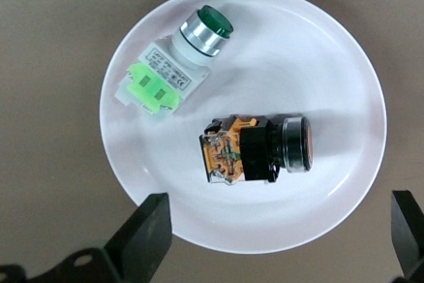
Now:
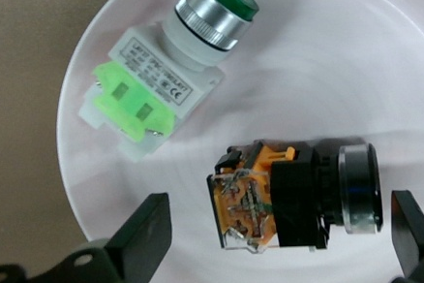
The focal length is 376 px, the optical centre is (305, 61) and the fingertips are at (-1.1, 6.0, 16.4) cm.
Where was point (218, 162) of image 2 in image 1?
[206, 127]
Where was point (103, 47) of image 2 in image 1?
[133, 52]
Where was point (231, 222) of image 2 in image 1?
[214, 165]
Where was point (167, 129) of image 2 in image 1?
[175, 105]
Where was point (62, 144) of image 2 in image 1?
[103, 115]
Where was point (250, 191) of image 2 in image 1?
[226, 145]
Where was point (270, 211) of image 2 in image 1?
[239, 158]
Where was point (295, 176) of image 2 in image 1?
[255, 136]
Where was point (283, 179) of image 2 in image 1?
[247, 138]
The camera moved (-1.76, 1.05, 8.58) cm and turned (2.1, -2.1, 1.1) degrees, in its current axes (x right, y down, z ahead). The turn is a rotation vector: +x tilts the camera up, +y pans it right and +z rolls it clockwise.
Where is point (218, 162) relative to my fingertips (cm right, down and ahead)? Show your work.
Same point in image 1: (206, 127)
Lens distortion: small
Corrected for the turn = (206, 127) rotated by (-2.1, 2.1, -1.1) degrees = (221, 142)
Parallax in y = 142 − 162 = -20 px
Pixels from centre = 142 − 61 = 81 px
Depth = (focal length × move down − pixels from centre × move ahead) / parallax = (376 × 1.05 − 81 × 8.58) / (-20) = (394.8 − 694.98) / (-20) = -300.18 / (-20) = 15.0 cm
Right of the camera = (x − centre x) × depth / focal length = (218 − 305) × 15.0 / 376 = -3.5 cm
Down from the camera = (y − centre y) × depth / focal length = (162 − 61) × 15.0 / 376 = 4.0 cm
Offset = (right, down, depth) − fingertips = (-3.5, 4.0, 15.0) − (-1.1, 6.0, 16.4) = (-2.4, -2.0, -1.4) cm
If I closed now, would that point be between the fingertips? no
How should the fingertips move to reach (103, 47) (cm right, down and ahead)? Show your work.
Same point in image 1: (133, 52)
Lens distortion: small
Corrected for the turn = (133, 52) rotated by (-2.1, 2.1, -1.1) degrees = (149, 69)
Parallax in x = 149 − 103 = 46 px
Pixels from centre = 149 − 305 = -156 px
Depth = (focal length × move right − pixels from centre × move ahead) / parallax = (376 × (-1.76) − (-156) × 8.58) / 46 = (-661.76 − (-1338.48)) / 46 = 676.72 / 46 = 14.7 cm
Right of the camera = (x − centre x) × depth / focal length = (103 − 305) × 14.7 / 376 = -7.9 cm
Down from the camera = (y − centre y) × depth / focal length = (47 − 61) × 14.7 / 376 = -0.5 cm
Offset = (right, down, depth) − fingertips = (-7.9, -0.5, 14.7) − (-1.1, 6.0, 16.4) = (-6.8, -6.5, -1.7) cm
If I closed now, would that point be between the fingertips? no
